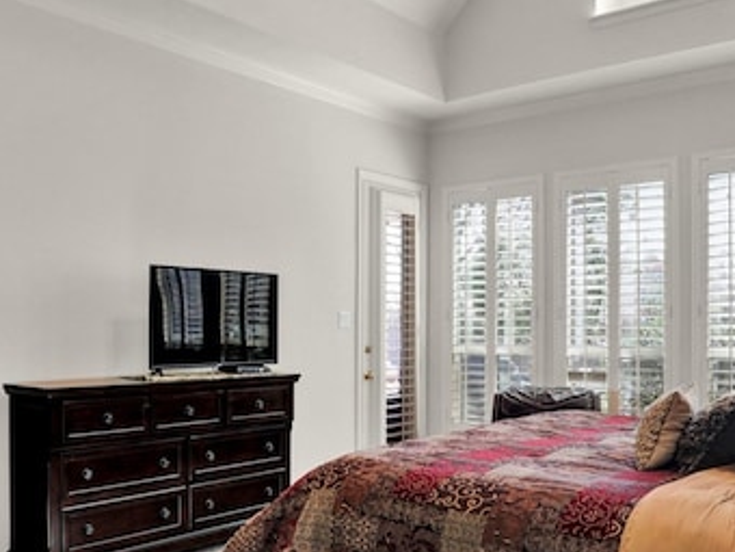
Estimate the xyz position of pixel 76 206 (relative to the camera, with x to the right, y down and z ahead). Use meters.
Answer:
(-1.46, -0.34, 4.15)

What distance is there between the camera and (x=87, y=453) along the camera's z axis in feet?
12.0

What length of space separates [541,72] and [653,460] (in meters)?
3.58

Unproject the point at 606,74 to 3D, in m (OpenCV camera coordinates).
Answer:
(1.49, -1.25, 5.22)

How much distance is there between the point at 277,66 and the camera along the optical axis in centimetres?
507

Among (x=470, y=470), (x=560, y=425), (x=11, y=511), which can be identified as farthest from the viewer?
(x=11, y=511)

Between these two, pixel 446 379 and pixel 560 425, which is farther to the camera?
pixel 446 379

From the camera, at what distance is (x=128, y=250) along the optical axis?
4.39 meters

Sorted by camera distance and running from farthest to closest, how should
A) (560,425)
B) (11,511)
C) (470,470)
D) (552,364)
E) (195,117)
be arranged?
(552,364), (195,117), (11,511), (560,425), (470,470)

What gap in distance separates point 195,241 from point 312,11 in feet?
4.85

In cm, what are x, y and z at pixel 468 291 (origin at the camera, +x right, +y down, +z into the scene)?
(75, 12, 615)

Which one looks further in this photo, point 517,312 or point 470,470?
point 517,312

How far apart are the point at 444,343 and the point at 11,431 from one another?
3.27 m

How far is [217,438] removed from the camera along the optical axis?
4171mm

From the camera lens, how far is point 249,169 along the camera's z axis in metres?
5.06

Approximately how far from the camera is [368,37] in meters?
5.19

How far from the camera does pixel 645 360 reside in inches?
205

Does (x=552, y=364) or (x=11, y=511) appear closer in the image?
(x=11, y=511)

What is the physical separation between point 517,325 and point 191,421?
8.68ft

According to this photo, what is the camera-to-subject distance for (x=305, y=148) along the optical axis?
5450mm

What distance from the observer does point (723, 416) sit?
2.22 metres

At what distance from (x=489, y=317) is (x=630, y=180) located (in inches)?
53.4

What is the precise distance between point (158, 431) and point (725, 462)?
260cm
